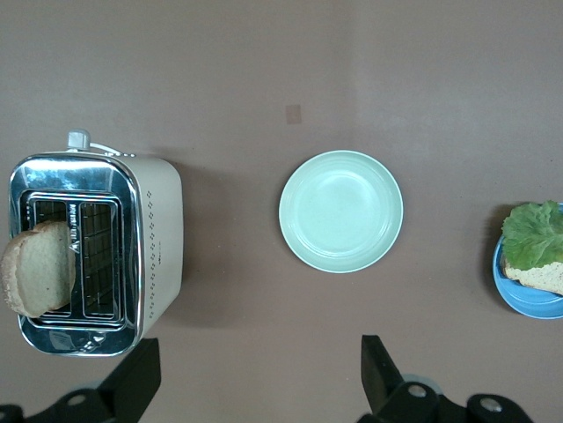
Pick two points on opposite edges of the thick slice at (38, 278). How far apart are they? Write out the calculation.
Real span ≈ 9.5 cm
Edge pixels: (31, 230), (44, 311)
Span in the image = √((44 − 31)² + (311 − 230)²) = 82 px
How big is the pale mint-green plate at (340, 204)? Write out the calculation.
Real span ≈ 19.8 cm
Edge pixels: (279, 211), (402, 211)
Span in the image = 402 − 279 = 123 px
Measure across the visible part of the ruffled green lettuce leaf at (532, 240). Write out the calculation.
Real span ≈ 10.0 cm
Edge pixels: (532, 204), (532, 267)
Span in the image = 267 − 204 = 63 px
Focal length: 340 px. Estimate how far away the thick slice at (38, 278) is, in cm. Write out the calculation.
Depth = focal length × real span / span in the image = 340 × 9.5 / 82 = 39.4 cm
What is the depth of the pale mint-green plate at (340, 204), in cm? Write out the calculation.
Depth = focal length × real span / span in the image = 340 × 19.8 / 123 = 54.7 cm
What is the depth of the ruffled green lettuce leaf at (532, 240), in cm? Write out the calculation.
Depth = focal length × real span / span in the image = 340 × 10.0 / 63 = 54.0 cm
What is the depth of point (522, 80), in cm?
53.8
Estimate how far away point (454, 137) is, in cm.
55.1
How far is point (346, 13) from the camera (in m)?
0.52
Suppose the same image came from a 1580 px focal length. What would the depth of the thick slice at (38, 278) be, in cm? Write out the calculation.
Depth = focal length × real span / span in the image = 1580 × 9.5 / 82 = 183.0 cm
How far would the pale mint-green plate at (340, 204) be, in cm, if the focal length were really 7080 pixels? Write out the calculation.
Depth = focal length × real span / span in the image = 7080 × 19.8 / 123 = 1139.7 cm
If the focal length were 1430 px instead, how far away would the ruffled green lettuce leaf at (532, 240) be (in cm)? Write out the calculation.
Depth = focal length × real span / span in the image = 1430 × 10.0 / 63 = 227.0 cm
